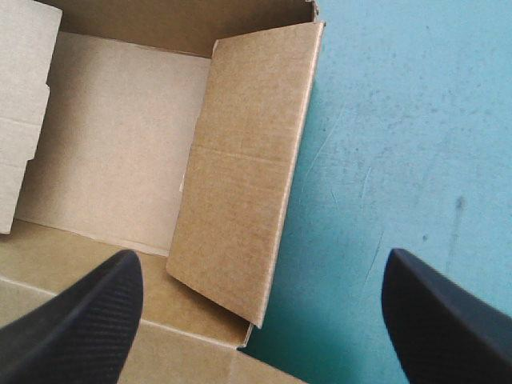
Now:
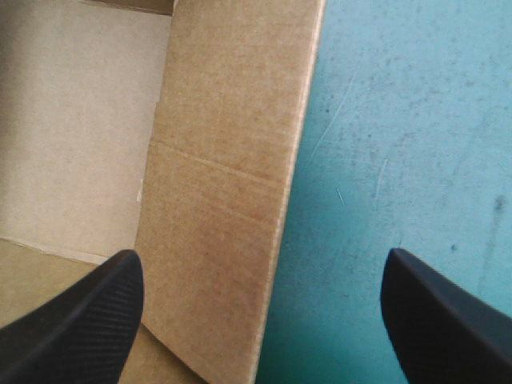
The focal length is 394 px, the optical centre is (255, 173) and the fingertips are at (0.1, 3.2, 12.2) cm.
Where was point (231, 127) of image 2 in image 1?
[253, 129]
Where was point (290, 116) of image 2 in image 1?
[295, 117]
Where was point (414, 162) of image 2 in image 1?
[392, 170]
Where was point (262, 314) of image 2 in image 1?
[273, 253]
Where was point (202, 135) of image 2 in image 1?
[231, 137]
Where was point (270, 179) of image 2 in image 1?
[280, 160]
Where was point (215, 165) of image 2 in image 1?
[241, 156]
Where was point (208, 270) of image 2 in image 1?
[234, 230]
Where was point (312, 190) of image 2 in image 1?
[312, 191]
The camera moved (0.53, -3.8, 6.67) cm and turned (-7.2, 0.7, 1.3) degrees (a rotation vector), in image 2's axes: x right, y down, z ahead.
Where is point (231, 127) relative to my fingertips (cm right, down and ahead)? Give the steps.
Same point in image 1: (253, 129)
Lens distortion: small
Without the rotation = (253, 129) rotated by (7.2, -0.7, -1.3) degrees = (246, 78)
Shift in y = 78 - 127 = -49 px
Pixels from centre = 78 - 173 = -95 px
Depth = (focal length * move down - pixels from centre * move ahead) / shift = (394 * (-3.8) - (-95) * 6.67) / (-49) = (-1497.2 - (-633.65)) / (-49) = -863.55 / (-49) = 17.6 cm
Right of the camera = (x - centre x) * depth / focal length = (231 - 255) * 17.6 / 394 = -1.1 cm
Down from the camera = (y - centre y) * depth / focal length = (127 - 173) * 17.6 / 394 = -2.1 cm
From the fingertips = (right, down, depth) - fingertips = (-1.1, -2.1, 17.6) - (0.1, 3.2, 12.2) = (-1.2, -5.3, 5.4) cm
Between the fingers? no
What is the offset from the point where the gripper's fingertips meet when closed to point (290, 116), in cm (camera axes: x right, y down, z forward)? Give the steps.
Same point in image 1: (295, 117)
Lens distortion: small
Without the rotation = (295, 117) rotated by (7.2, -0.7, -1.3) degrees = (289, 65)
Shift in y = 65 - 116 = -51 px
Pixels from centre = 65 - 173 = -108 px
Depth = (focal length * move down - pixels from centre * move ahead) / shift = (394 * (-3.8) - (-108) * 6.67) / (-51) = (-1497.2 - (-720.36)) / (-51) = -776.84 / (-51) = 15.2 cm
Right of the camera = (x - centre x) * depth / focal length = (290 - 255) * 15.2 / 394 = 1.4 cm
Down from the camera = (y - centre y) * depth / focal length = (116 - 173) * 15.2 / 394 = -2.2 cm
From the fingertips = (right, down, depth) - fingertips = (1.4, -2.2, 15.2) - (0.1, 3.2, 12.2) = (1.3, -5.4, 3.0) cm
Between the fingers? no
